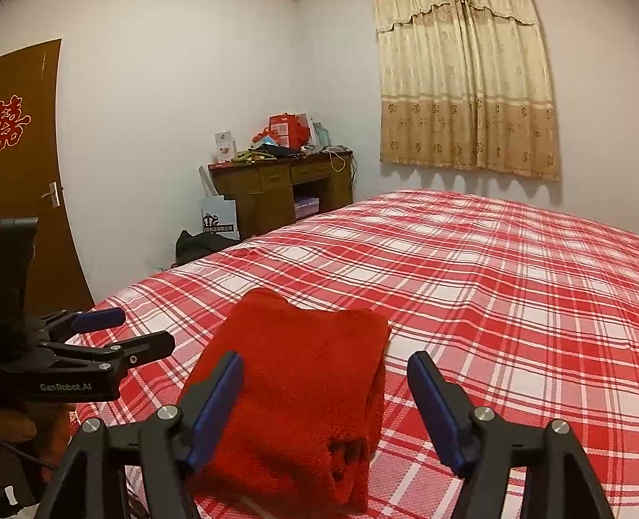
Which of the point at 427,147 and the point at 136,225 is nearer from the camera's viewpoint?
the point at 136,225

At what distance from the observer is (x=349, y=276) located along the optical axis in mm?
541

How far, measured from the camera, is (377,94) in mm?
2215

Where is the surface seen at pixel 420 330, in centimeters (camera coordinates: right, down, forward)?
(13.7, 9.5, 36.1)

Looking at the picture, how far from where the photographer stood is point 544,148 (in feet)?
4.787

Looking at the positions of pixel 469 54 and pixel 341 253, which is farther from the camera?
pixel 469 54

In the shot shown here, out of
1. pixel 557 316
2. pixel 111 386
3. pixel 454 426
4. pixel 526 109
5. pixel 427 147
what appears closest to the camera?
pixel 454 426

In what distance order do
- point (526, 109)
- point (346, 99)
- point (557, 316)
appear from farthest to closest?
point (346, 99)
point (526, 109)
point (557, 316)

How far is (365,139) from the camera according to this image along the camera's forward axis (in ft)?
8.061

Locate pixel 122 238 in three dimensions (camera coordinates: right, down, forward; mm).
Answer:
(-1366, -168, 1639)

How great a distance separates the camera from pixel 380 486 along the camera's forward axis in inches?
6.66

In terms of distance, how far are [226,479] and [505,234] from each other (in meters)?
0.857

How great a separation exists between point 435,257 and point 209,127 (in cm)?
207.9

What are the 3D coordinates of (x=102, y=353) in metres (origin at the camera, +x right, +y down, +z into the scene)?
(-0.126, 0.051, 0.124)

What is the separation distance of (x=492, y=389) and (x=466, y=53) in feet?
7.688

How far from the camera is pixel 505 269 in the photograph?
50.0 centimetres

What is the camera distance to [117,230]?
63.06 inches

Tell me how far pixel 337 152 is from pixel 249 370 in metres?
2.380

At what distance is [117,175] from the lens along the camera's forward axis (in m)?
1.521

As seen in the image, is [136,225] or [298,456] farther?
[136,225]

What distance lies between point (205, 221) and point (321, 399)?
2142 mm

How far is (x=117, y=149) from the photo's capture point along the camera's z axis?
1471 mm

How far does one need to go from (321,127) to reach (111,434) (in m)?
2.868
